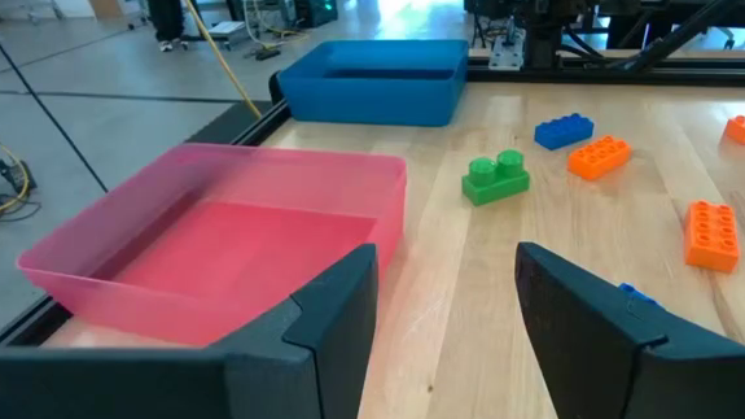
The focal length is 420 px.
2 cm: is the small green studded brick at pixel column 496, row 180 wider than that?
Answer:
yes
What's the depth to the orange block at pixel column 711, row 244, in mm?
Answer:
Roughly 328 mm.
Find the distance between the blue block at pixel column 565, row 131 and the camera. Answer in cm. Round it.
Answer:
50 cm from the camera.
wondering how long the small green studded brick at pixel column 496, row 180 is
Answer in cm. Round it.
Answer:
Around 6 cm long.
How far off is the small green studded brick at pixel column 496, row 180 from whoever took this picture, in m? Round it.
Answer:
Approximately 0.42 m.
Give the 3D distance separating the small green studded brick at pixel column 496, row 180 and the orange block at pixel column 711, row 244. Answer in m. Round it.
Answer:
My estimate is 0.19 m.
